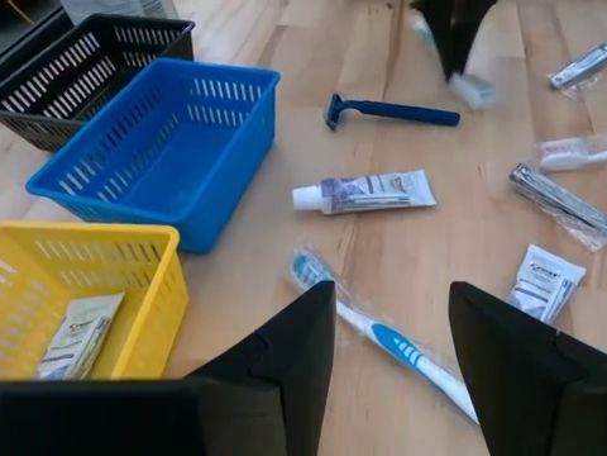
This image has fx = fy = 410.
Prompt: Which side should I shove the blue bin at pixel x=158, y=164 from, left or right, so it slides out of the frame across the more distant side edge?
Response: left

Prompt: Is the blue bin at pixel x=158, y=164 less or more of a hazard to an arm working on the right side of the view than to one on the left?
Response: less

